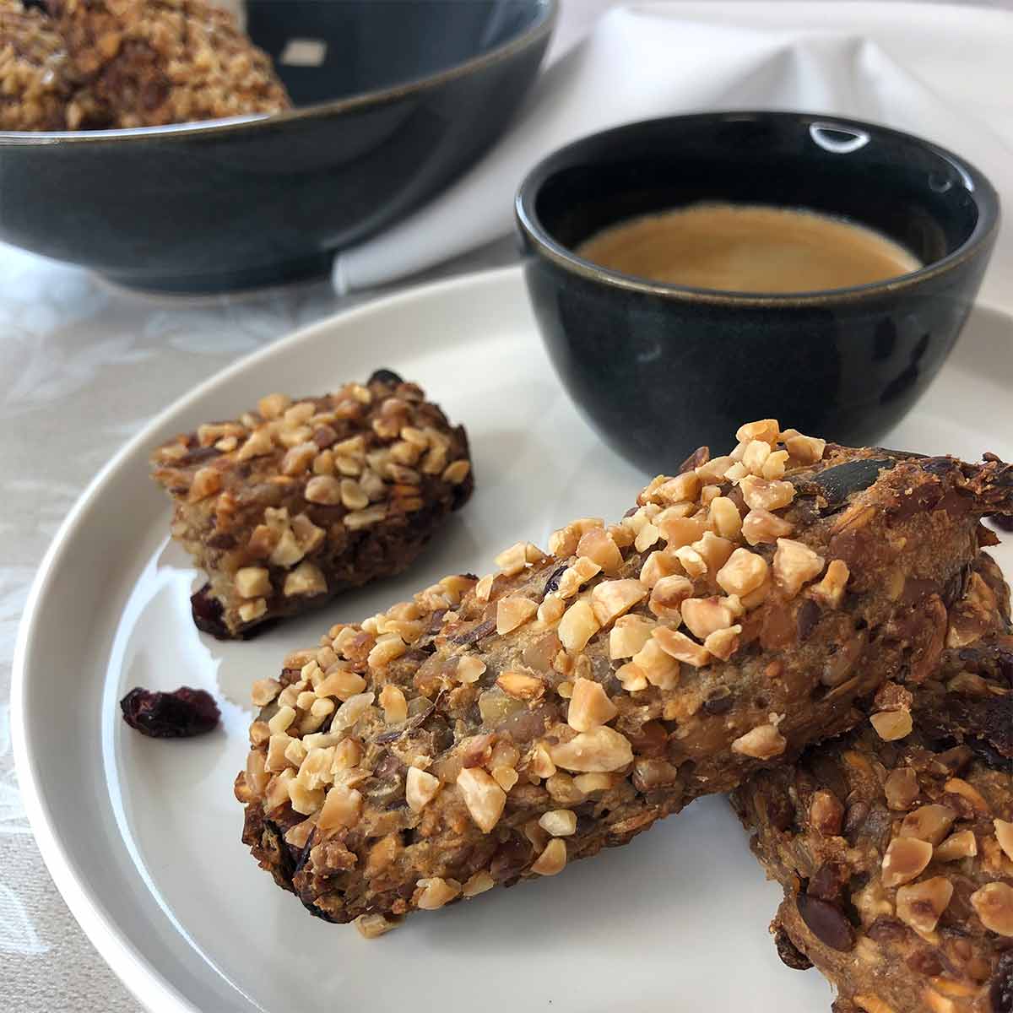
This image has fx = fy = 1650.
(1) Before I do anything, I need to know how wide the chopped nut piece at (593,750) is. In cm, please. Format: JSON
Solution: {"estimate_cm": 0.5}
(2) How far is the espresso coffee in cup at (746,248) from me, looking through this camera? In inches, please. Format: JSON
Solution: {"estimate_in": 12.8}
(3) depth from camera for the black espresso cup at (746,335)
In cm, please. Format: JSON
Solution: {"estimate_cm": 26.4}
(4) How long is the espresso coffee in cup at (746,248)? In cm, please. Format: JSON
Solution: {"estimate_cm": 6.6}
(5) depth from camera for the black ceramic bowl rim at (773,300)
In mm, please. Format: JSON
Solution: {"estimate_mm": 260}
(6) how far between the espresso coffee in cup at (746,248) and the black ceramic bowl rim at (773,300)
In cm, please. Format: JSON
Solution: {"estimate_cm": 6.8}
